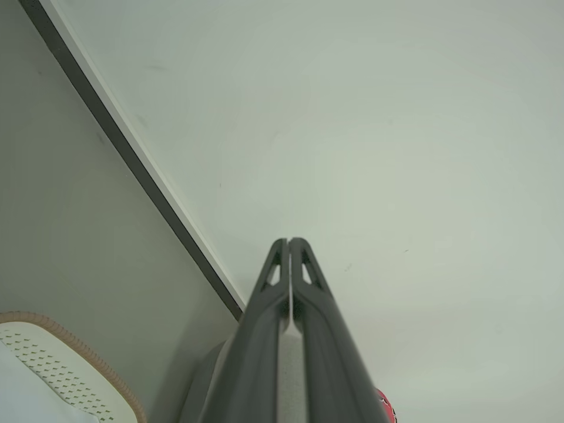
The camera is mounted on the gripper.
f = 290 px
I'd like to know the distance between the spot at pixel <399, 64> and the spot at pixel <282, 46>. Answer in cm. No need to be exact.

The spot at pixel <399, 64> and the spot at pixel <282, 46> sit about 21 cm from each other.

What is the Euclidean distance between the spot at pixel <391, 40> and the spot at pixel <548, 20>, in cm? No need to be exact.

In the real scene, the spot at pixel <391, 40> and the spot at pixel <548, 20> are separated by 26 cm, point to point.

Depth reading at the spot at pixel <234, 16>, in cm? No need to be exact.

The range from the camera to the spot at pixel <234, 16> is 51 cm.

